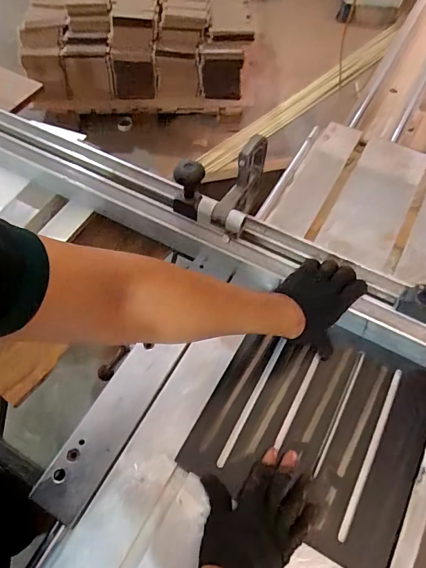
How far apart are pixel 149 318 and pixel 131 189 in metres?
0.423

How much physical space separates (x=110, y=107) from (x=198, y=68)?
507mm

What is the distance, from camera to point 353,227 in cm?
80.0

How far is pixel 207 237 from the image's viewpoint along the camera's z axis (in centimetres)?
69.5

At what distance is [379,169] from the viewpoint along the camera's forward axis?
0.900 meters

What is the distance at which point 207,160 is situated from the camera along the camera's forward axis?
2.359 metres

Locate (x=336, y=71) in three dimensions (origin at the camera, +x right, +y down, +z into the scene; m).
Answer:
(0.715, -1.237, 2.491)

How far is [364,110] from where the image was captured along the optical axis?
3.656ft

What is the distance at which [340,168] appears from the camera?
886 mm

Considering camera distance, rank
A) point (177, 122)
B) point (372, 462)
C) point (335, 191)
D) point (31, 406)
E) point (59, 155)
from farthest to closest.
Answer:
point (177, 122) → point (31, 406) → point (335, 191) → point (59, 155) → point (372, 462)

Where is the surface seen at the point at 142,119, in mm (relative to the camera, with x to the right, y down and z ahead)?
(-402, -916, 2302)

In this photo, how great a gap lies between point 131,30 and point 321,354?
1.897 meters

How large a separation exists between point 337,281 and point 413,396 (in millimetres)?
208

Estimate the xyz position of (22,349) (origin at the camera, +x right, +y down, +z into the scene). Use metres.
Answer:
(-0.319, 0.109, 0.660)

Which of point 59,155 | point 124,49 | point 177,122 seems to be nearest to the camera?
point 59,155

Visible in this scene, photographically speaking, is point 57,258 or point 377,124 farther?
point 377,124

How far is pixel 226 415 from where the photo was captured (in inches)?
23.33

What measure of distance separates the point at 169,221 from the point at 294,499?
0.465 metres

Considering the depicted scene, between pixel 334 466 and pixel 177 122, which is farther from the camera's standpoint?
pixel 177 122

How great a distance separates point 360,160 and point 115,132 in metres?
1.797

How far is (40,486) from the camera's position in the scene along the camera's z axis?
21.08 inches

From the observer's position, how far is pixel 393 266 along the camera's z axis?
2.533ft

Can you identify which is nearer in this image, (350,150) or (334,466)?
(334,466)
